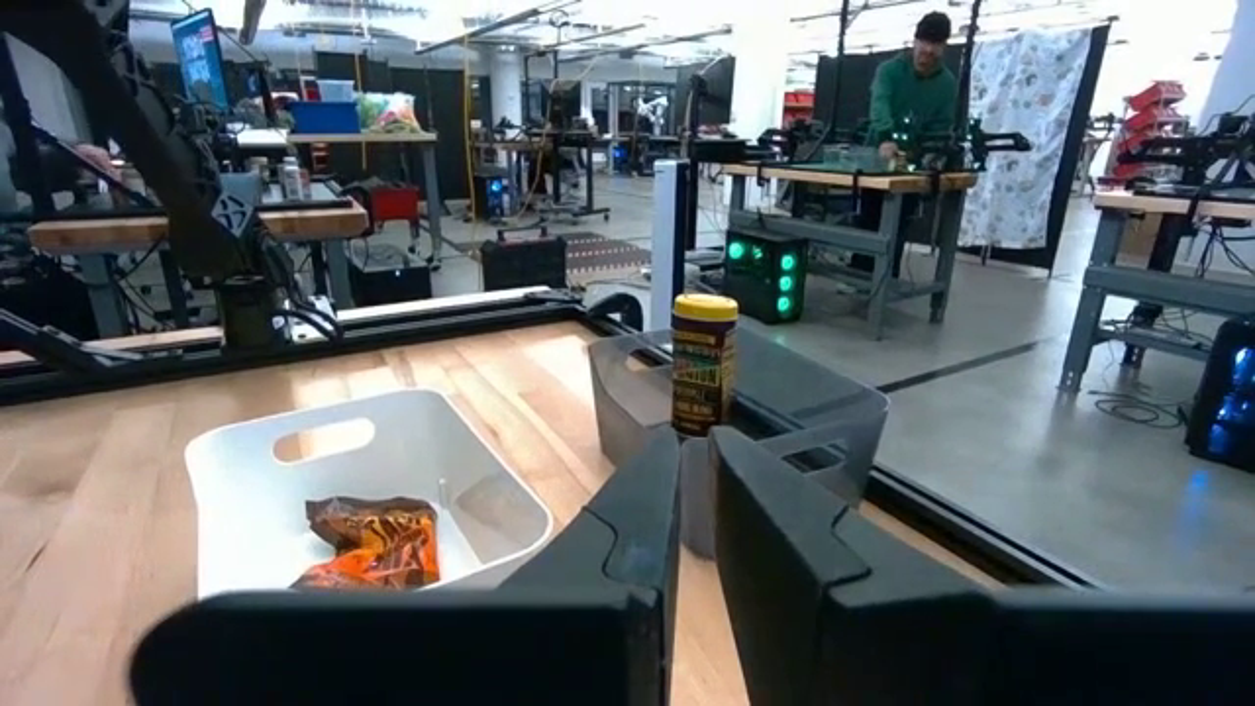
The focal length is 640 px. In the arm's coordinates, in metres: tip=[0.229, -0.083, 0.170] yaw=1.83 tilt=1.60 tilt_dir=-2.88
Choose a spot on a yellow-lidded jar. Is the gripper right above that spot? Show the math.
Yellow-lidded jar: pixel (704, 363)
Where the gripper would land: below the image
Gap right in the image ≈ 0.056 m
Gap up in the image ≈ 0.384 m
Image right, in the arm's axes = (cos(yaw), sin(yaw)) = (cos(1.83), sin(1.83)) = (-0.256, 0.967)
Image up, in the arm's axes = (-sin(yaw), cos(yaw)) = (-0.967, -0.256)
Move = gap right × image right + gap up × image up = 0.056 × (-0.256, 0.967) + 0.384 × (-0.967, -0.256) = (-0.386, -0.044) m
Goal = tip + move = (0.229, -0.083) + (-0.386, -0.044) = (-0.157, -0.127) m
Length of the move = √((-0.386)² + (-0.044)²) = 0.388 m
Lined up (within 0.02 m)? 0.388 ≥ 0.02, so no
